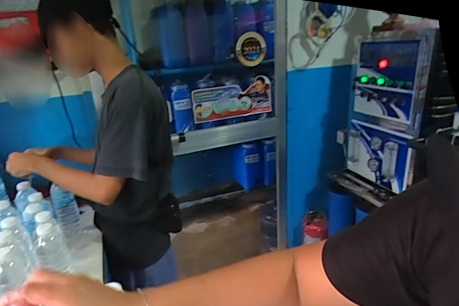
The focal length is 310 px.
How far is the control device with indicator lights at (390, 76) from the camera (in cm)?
133.9
